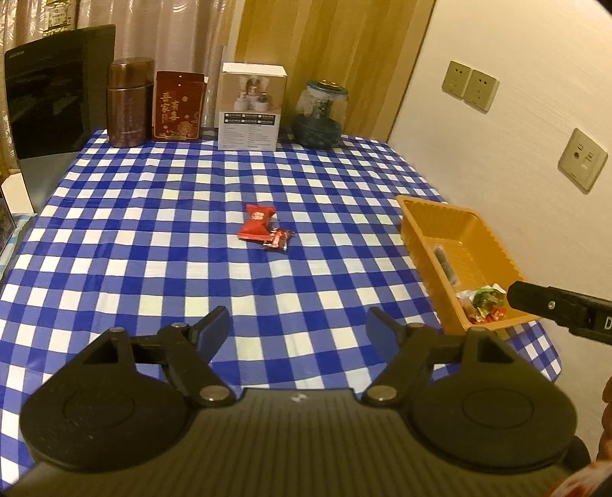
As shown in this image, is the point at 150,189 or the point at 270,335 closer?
the point at 270,335

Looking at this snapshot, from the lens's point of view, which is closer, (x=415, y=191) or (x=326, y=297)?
(x=326, y=297)

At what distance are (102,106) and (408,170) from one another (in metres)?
0.92

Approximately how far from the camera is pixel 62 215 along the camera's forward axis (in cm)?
34.3

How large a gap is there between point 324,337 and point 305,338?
22 millimetres

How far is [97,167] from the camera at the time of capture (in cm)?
45.5

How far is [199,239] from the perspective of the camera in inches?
15.18

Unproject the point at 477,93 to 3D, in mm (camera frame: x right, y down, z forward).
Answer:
(413, -340, 496)

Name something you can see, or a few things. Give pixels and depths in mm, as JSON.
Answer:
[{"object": "orange tray", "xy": [493, 245], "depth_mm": 441}, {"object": "checked tablecloth", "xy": [153, 237], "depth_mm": 365}]

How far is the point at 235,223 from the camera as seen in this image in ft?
1.40

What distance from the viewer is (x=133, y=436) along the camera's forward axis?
4.0 centimetres

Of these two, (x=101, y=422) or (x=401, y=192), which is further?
(x=401, y=192)

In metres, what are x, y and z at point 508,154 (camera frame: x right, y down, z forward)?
(0.437, -0.181, 0.454)

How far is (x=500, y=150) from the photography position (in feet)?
1.55

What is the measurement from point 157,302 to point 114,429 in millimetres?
283

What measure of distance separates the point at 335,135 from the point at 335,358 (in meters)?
0.54

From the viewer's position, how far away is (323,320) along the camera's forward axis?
328 mm

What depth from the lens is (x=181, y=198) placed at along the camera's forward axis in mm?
443
